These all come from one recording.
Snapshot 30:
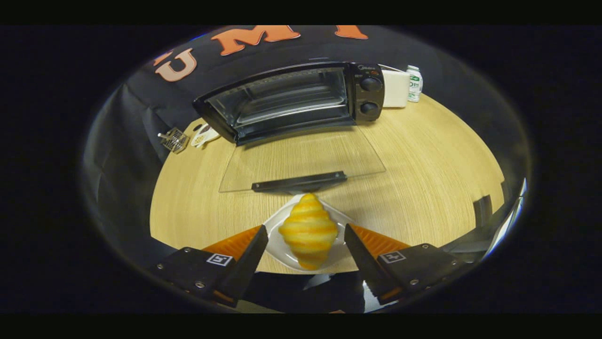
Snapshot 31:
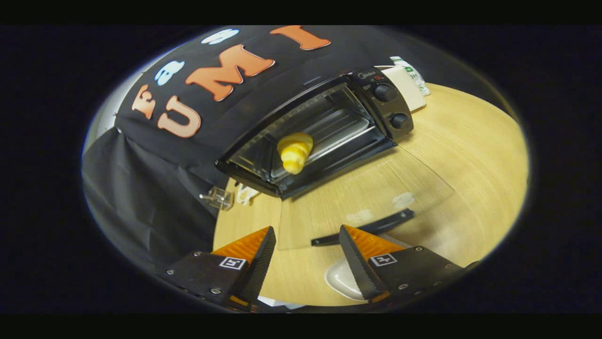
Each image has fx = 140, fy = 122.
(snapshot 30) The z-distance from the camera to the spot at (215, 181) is 33.7 cm.
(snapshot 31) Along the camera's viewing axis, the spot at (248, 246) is 10.3 cm out.
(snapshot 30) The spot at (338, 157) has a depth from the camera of 26.2 cm.
